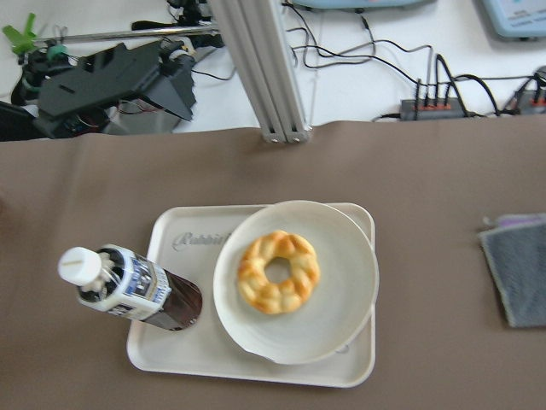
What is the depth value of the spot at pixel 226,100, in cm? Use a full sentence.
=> The estimated depth of the spot at pixel 226,100 from the camera is 79.8 centimetres.
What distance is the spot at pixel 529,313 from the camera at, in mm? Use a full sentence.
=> The spot at pixel 529,313 appears at a camera distance of 415 millimetres.
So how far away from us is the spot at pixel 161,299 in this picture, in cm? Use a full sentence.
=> The spot at pixel 161,299 lies at roughly 42.3 centimetres from the camera.
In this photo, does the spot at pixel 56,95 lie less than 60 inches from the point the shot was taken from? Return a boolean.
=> true
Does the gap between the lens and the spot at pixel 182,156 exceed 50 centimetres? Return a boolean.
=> true
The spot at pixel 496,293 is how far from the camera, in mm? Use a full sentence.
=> Seen from the camera, the spot at pixel 496,293 lies at a depth of 437 millimetres.
